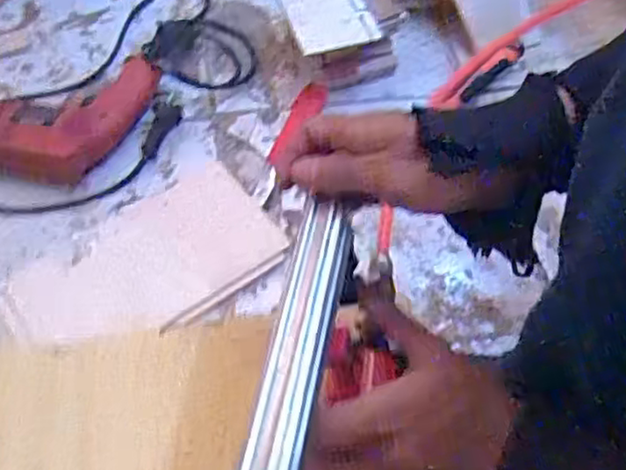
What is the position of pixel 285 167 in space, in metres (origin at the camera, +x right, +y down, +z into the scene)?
(-0.016, -0.038, 0.381)

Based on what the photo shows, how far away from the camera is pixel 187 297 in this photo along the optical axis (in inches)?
24.92

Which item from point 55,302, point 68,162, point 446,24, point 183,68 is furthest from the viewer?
point 446,24

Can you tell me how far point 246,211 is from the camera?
69.5 centimetres

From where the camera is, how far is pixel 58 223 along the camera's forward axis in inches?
26.81

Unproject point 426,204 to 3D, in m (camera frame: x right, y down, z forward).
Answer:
(0.056, -0.016, 0.341)

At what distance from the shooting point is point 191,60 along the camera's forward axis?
78.9 cm

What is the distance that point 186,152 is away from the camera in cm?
72.6

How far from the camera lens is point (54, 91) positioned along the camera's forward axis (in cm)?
77.1

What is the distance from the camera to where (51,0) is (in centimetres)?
86.2

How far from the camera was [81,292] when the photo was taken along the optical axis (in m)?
0.64

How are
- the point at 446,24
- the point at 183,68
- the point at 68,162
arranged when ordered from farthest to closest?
the point at 446,24 > the point at 183,68 > the point at 68,162

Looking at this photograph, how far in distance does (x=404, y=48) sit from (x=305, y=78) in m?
0.13

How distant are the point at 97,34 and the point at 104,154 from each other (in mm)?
209

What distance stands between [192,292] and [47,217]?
0.595 ft

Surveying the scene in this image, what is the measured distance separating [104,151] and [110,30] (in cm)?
20.9

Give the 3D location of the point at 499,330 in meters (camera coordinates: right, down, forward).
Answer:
(0.170, 0.087, 0.642)

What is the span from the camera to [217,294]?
638mm

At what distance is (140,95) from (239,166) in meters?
0.14

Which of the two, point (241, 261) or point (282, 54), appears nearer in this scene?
point (241, 261)

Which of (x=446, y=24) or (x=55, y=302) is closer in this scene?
(x=55, y=302)

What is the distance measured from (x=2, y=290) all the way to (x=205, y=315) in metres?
0.20

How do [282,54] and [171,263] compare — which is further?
[282,54]
